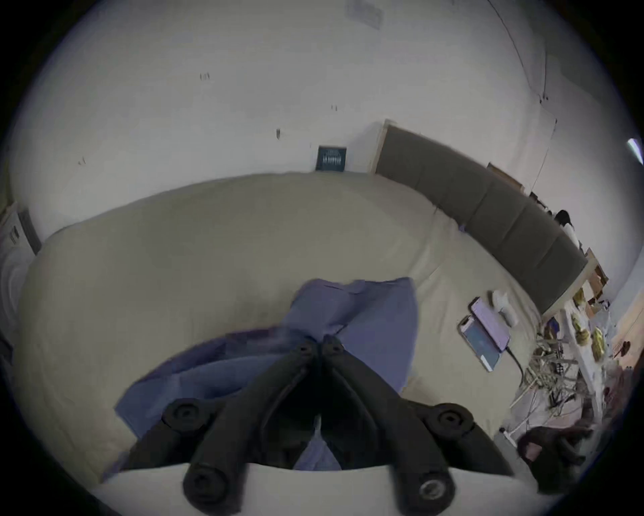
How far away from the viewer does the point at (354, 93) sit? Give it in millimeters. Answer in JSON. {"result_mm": 725}
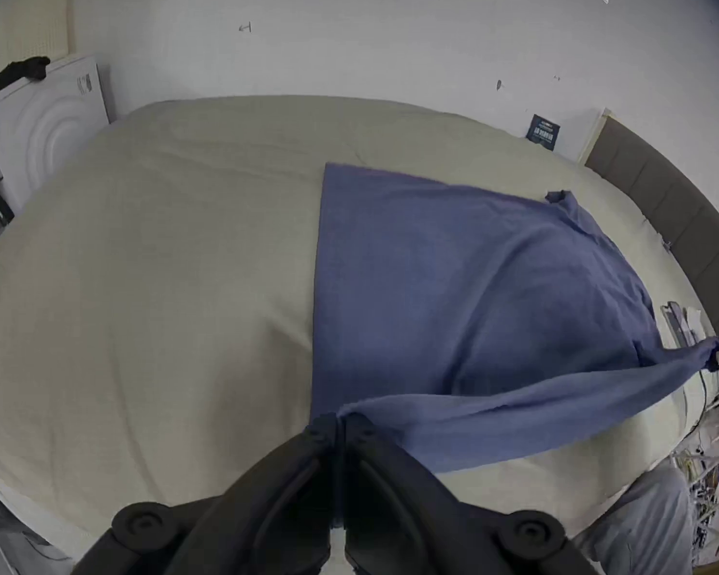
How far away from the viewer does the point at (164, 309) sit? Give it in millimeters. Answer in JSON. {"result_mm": 212}
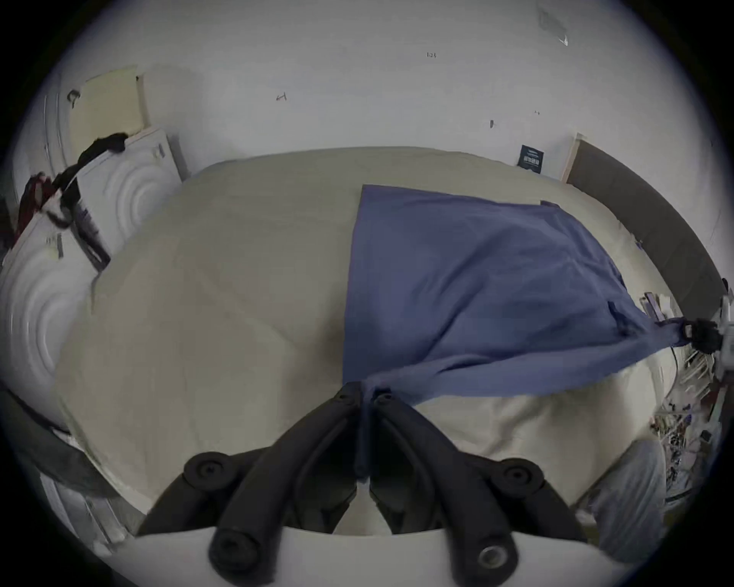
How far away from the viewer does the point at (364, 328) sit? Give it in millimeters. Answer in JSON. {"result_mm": 216}
